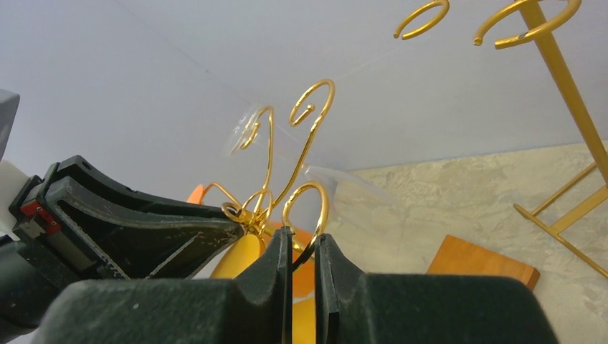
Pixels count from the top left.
Q: In this picture, how far from the camera is point column 575, row 245?
A. 51.5 cm
B. 35.0 cm
A: B
Q: Which is further into the scene, point column 85, row 99 or point column 573, row 286?
A. point column 573, row 286
B. point column 85, row 99
A: B
Q: How far is point column 30, row 107 to point column 573, row 286?
A. 116.0 cm
B. 75.4 cm
C. 178.4 cm
A: B
Q: Where along the depth axis is point column 49, row 17, counting from the camera?
A. 48.5 cm
B. 20.5 cm
C. 31.6 cm
A: A
Q: Measure point column 577, row 33 to point column 49, row 17, straight line.
A. 70.6 cm
B. 32.8 cm
A: A
